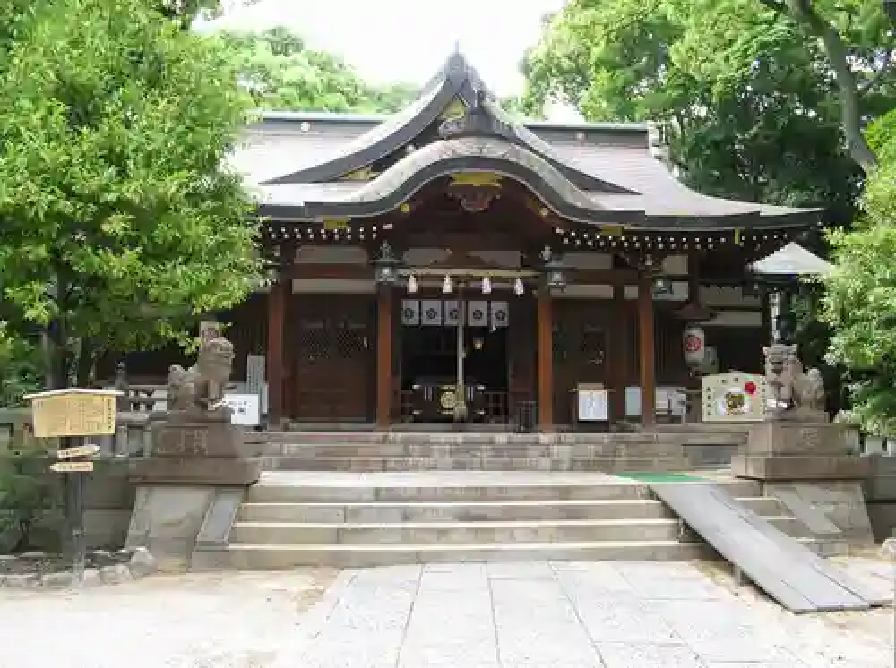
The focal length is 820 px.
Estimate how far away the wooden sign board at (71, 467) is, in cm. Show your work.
Opposite edges: (50, 467), (93, 466)
True size: about 40.2 cm
Apparent size = sqrt((93 - 50)^2 + (467 - 466)^2) = 43 px
Depth = focal length * true size / apparent size = 820 * 40.2 / 43 = 766.6 cm
